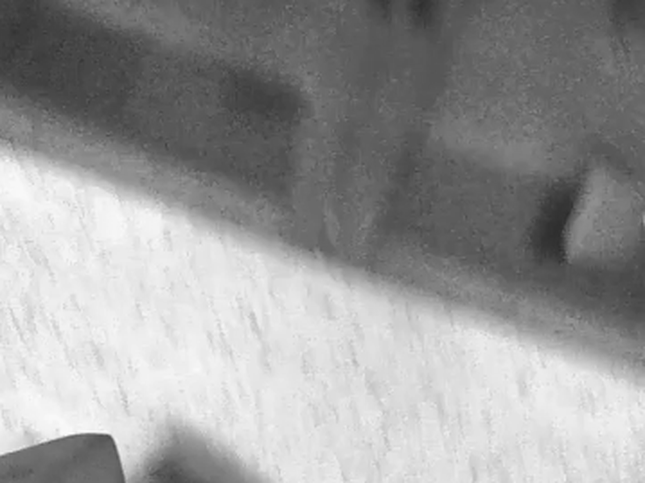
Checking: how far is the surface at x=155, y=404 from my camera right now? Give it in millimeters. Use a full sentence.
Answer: Along the camera's viewing axis, the surface at x=155, y=404 is 272 millimetres out.
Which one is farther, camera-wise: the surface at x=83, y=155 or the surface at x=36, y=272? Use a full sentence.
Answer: When the surface at x=83, y=155 and the surface at x=36, y=272 are compared by camera distance, the farther is the surface at x=36, y=272.
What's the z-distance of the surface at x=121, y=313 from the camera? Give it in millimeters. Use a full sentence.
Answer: Relative to the camera, the surface at x=121, y=313 sits at a depth of 273 millimetres.
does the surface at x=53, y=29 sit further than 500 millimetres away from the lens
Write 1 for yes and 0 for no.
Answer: 0
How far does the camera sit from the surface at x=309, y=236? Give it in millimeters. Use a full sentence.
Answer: The depth of the surface at x=309, y=236 is 201 millimetres.
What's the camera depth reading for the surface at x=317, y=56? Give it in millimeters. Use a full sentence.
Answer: The distance from the camera to the surface at x=317, y=56 is 264 millimetres.
